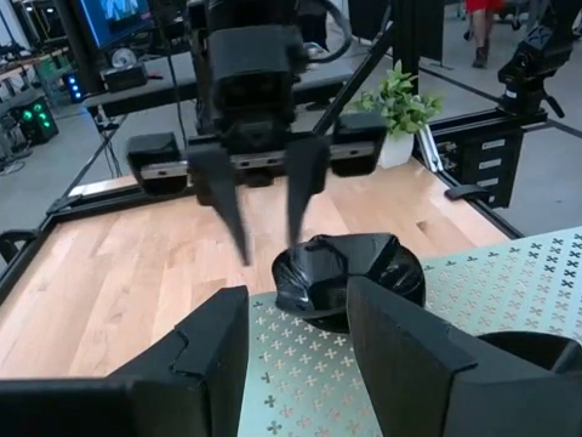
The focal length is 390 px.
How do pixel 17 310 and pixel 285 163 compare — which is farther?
pixel 17 310

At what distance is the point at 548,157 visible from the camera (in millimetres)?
2530

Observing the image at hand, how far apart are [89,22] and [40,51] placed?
5.01 m

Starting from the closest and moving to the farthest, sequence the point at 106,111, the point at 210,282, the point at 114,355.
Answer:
the point at 114,355
the point at 210,282
the point at 106,111

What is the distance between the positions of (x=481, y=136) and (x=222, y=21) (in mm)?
695

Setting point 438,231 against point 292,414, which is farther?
point 438,231

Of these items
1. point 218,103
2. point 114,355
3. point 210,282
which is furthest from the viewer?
point 210,282

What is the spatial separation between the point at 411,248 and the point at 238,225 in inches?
13.81

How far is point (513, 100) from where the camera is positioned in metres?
0.83

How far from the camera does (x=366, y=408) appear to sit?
21.0 cm

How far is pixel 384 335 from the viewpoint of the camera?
82mm

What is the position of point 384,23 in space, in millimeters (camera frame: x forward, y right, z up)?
(703, 163, 341)

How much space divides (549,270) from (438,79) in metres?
4.33

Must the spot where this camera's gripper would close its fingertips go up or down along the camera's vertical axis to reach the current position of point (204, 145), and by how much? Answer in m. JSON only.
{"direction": "up", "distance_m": 0.070}

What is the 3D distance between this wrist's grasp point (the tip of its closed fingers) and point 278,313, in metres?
0.17

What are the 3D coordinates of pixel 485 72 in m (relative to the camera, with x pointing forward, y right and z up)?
(4.040, 1.910, 1.443)

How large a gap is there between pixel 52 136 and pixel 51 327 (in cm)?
535.1

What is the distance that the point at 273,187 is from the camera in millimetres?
751

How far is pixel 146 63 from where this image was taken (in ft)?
4.20

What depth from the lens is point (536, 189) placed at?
224.6cm

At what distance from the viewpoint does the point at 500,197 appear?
0.89 meters

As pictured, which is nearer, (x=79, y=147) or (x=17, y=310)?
(x=17, y=310)

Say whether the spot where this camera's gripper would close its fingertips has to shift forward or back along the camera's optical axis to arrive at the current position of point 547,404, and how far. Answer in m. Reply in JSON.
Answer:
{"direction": "back", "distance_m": 0.067}

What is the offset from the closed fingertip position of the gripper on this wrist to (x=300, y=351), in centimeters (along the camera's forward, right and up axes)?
(13.7, 0.5, -6.3)

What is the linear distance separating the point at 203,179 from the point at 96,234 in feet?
1.74

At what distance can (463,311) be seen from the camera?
0.26 m

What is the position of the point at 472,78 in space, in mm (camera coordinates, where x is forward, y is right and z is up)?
(3939, 1738, 1351)
